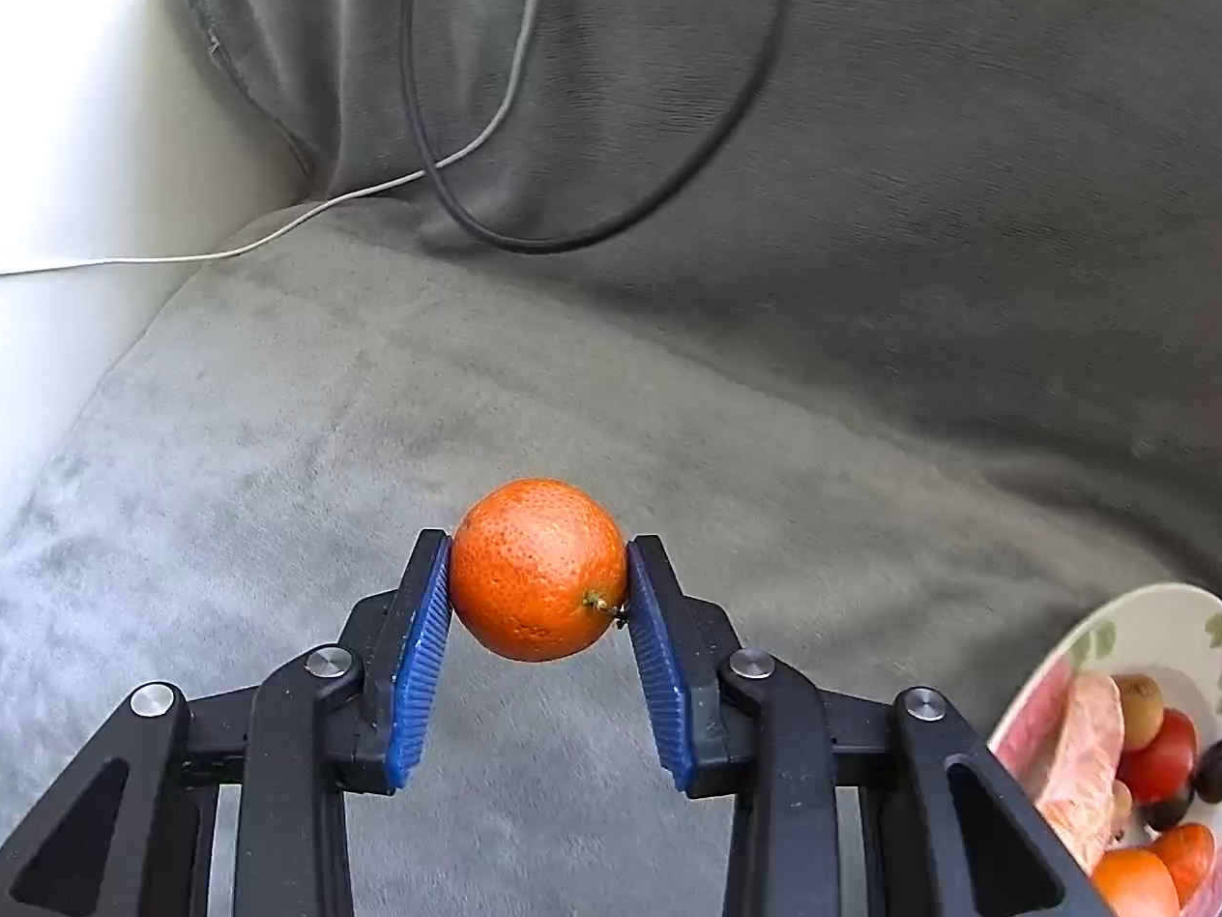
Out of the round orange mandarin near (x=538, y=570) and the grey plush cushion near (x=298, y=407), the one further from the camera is the grey plush cushion.
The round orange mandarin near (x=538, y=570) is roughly 3.4 cm across.
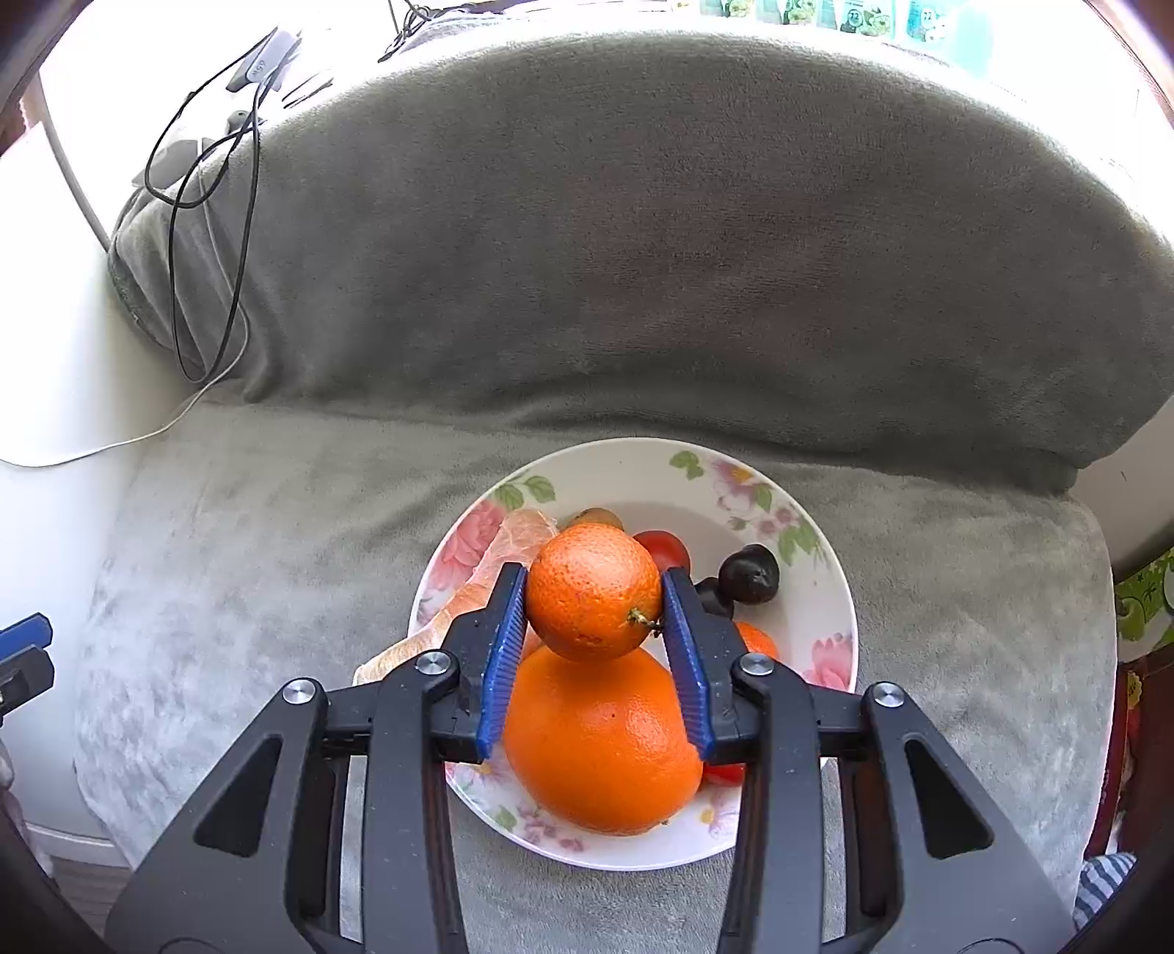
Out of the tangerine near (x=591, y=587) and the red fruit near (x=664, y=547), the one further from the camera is the red fruit.
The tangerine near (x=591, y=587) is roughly 3.4 cm across.
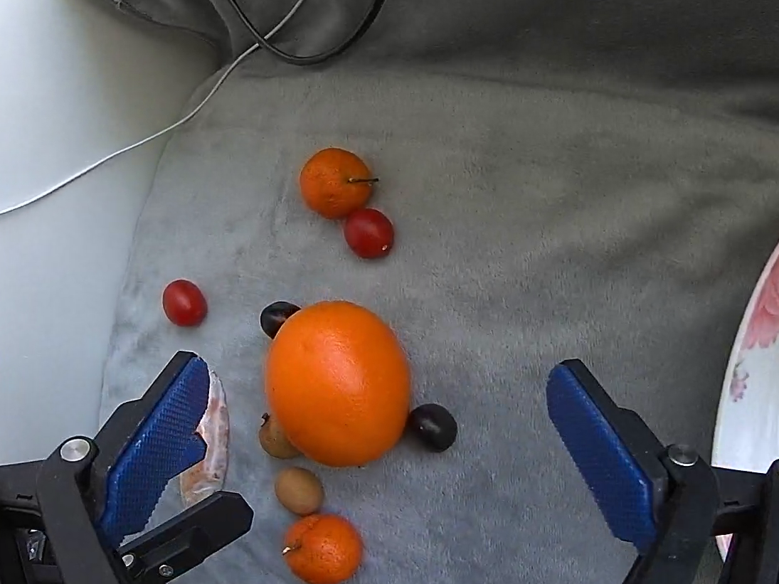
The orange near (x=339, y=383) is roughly 6.2 cm across.
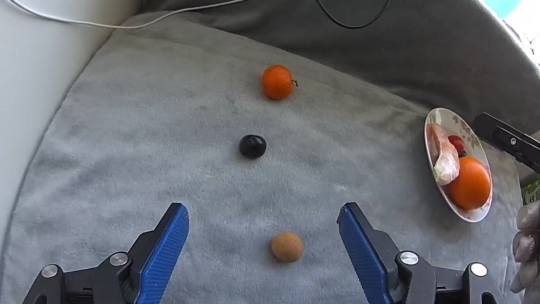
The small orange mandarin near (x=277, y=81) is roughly 3.5 cm across.
